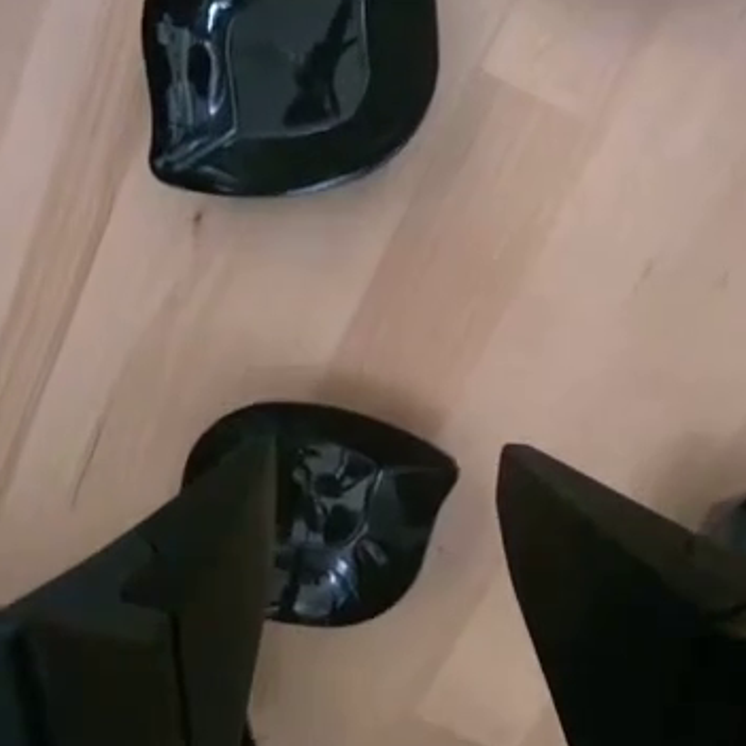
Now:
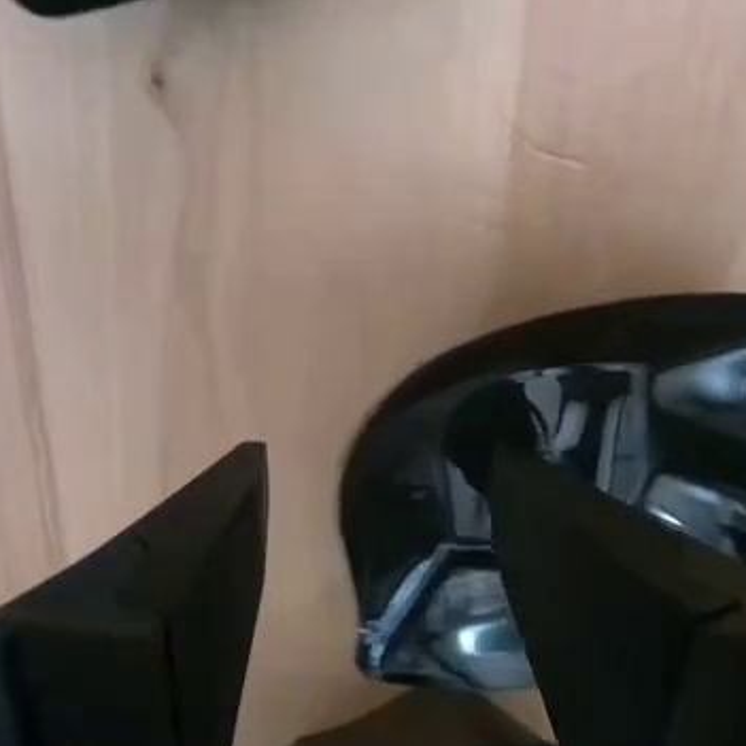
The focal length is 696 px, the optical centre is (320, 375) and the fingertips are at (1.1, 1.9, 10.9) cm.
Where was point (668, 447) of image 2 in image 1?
[374, 513]
